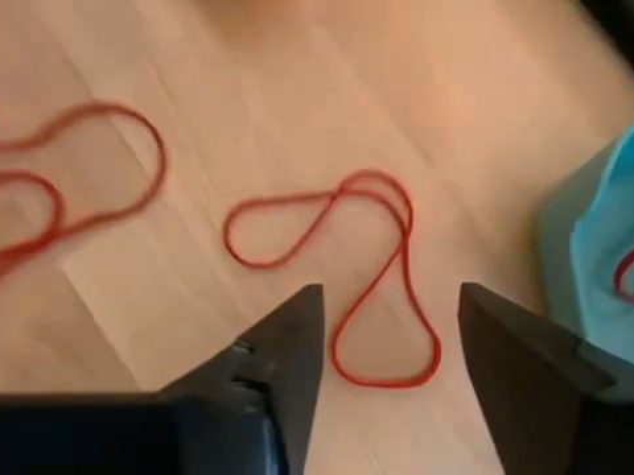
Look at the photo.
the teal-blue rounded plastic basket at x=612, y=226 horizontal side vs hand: Right.
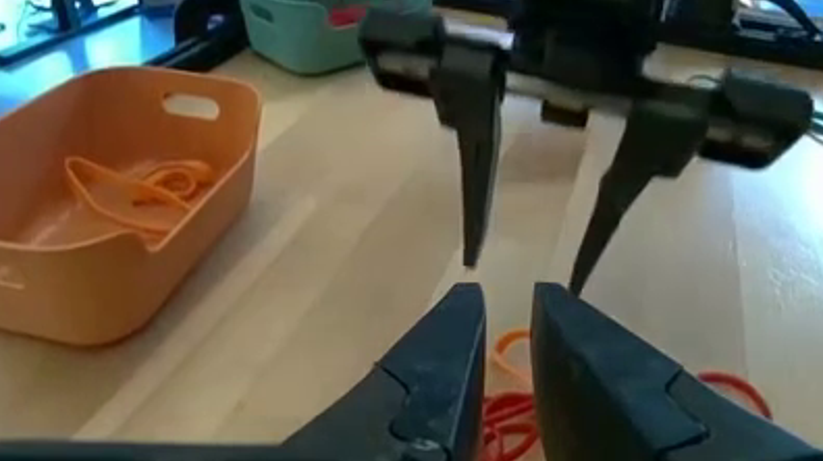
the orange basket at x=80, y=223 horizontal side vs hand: Left.
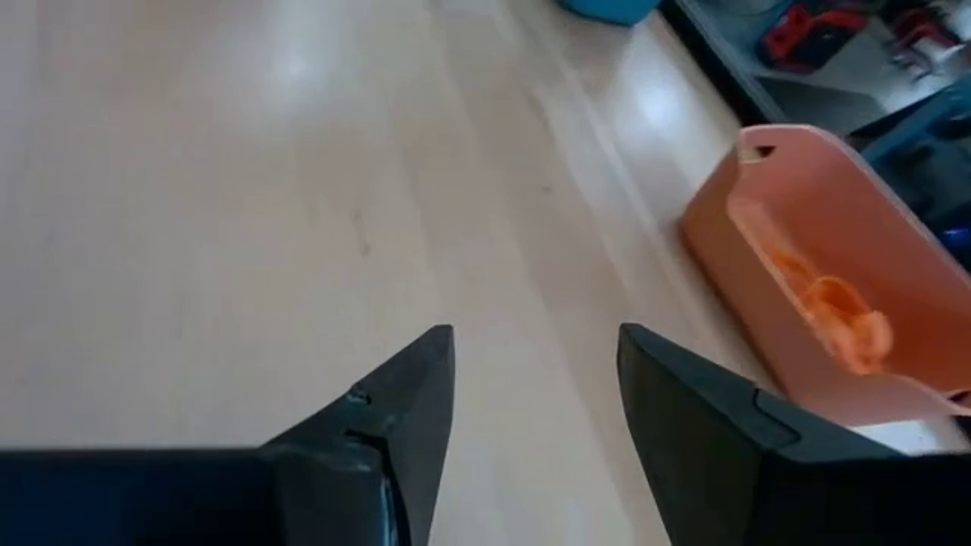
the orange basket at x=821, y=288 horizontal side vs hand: Right.
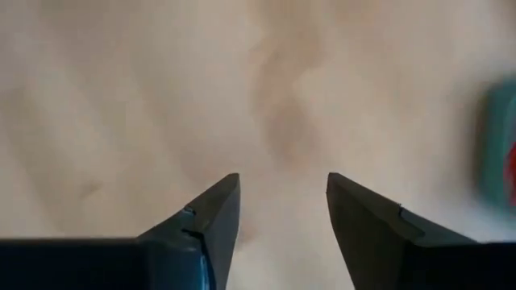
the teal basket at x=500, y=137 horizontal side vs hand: Right.
